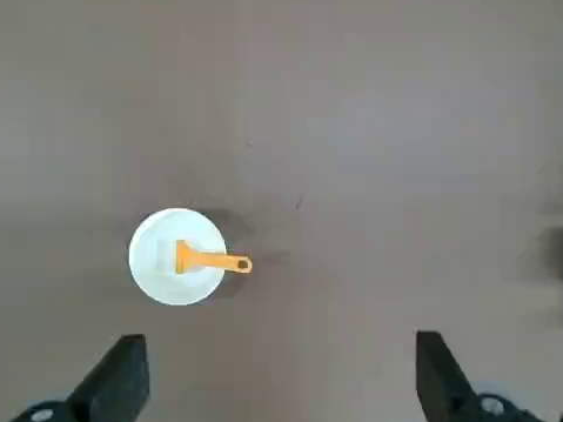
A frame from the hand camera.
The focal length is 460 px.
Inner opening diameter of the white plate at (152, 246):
10.8 centimetres
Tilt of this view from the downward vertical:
7°
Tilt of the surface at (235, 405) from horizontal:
0°
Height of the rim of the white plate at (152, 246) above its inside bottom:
4.0 centimetres
